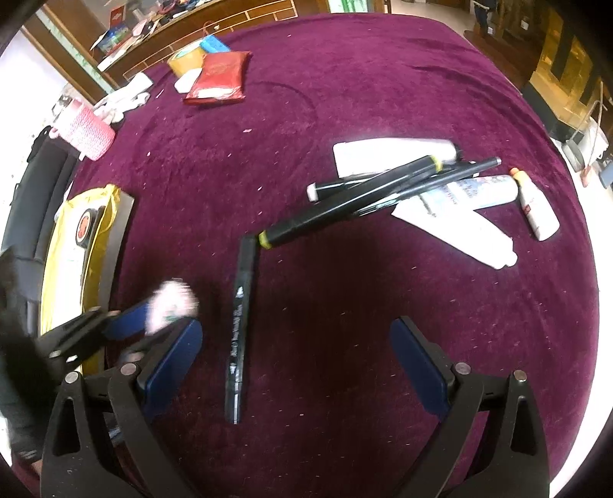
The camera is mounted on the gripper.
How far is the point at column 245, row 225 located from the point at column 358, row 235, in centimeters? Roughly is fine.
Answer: About 9 centimeters, straight-line.
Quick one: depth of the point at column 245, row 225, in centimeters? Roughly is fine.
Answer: Approximately 20 centimeters.
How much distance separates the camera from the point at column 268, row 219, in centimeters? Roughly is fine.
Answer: It's about 19 centimeters away.
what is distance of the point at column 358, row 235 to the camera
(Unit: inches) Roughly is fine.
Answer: The depth is 7 inches.
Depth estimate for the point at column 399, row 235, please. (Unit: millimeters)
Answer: 164 millimeters from the camera.
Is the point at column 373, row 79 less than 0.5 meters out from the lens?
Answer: Yep
